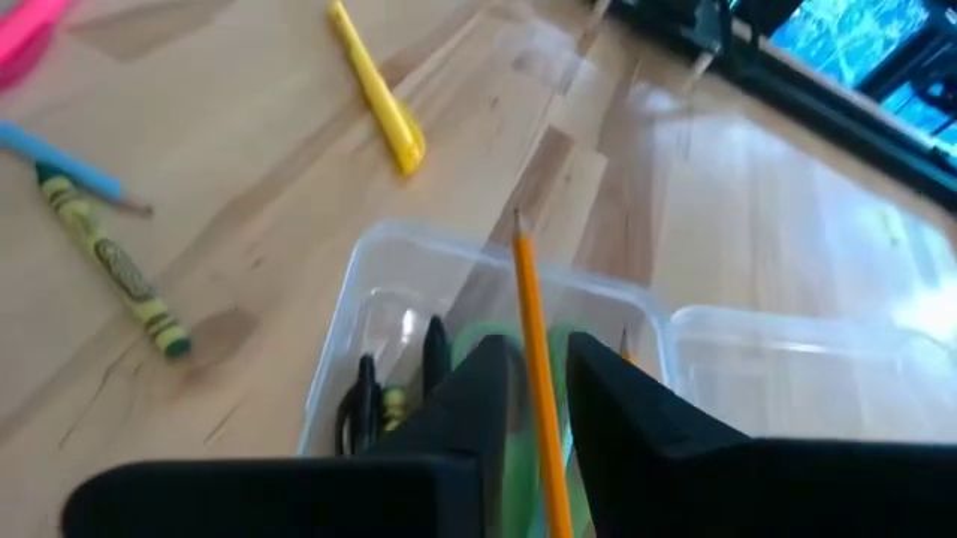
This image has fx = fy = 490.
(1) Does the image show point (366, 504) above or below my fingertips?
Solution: In the image, point (366, 504) is below the fingertips.
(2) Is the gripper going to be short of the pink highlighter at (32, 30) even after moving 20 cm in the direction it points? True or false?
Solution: False
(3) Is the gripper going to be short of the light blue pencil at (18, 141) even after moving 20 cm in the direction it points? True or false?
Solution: False
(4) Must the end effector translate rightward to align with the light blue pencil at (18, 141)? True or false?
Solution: False
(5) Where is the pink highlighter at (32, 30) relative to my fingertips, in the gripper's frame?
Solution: In the end effector's own frame, reaching the pink highlighter at (32, 30) takes a move of 0.202 m to the left, 0.080 m up and 0.130 m forward.
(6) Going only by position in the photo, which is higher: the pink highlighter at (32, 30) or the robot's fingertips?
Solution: The pink highlighter at (32, 30) is higher in the photo.
